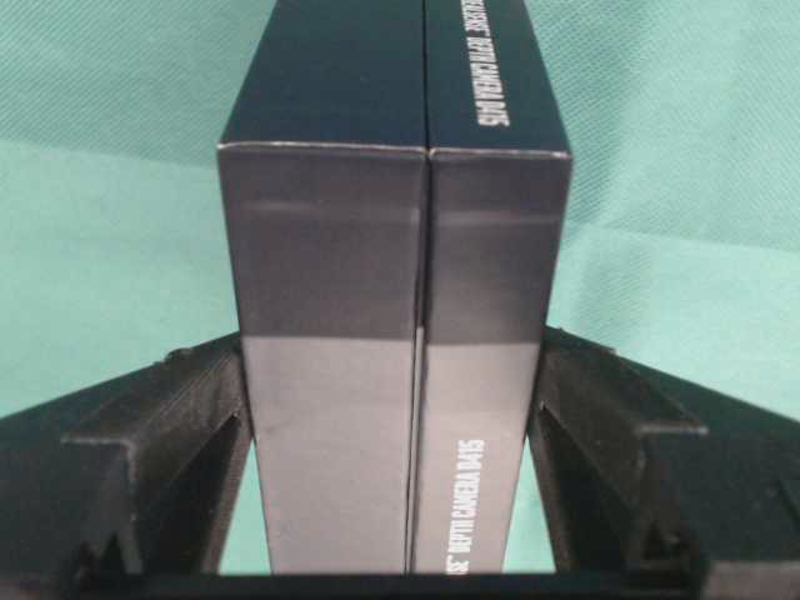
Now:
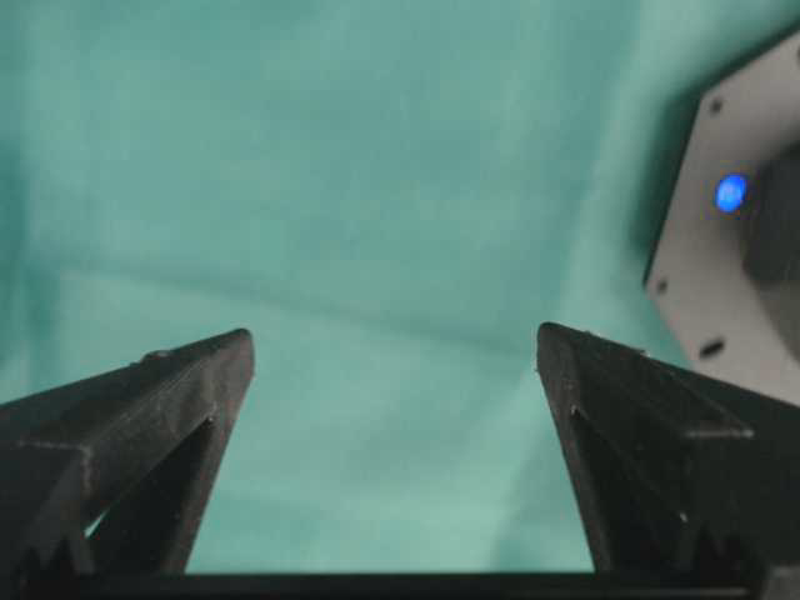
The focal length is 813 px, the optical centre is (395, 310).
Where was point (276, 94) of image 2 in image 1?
out of view
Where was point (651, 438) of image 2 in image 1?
on the gripper
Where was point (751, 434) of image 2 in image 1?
on the gripper
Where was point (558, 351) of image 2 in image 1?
on the gripper
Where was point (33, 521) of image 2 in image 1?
on the gripper
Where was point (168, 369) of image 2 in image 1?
on the gripper
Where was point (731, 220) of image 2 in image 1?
out of view
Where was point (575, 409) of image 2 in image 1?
on the gripper
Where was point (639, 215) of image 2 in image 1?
out of view
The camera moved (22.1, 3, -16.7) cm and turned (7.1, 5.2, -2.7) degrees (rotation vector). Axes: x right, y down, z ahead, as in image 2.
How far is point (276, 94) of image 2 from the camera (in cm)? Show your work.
Same point in image 1: out of view, so can't triangulate
Estimated depth ≈ 37.3 cm
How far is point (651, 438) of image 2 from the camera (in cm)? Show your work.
Same point in image 1: it moves with the camera, so can't triangulate
Estimated depth ≈ 10.6 cm
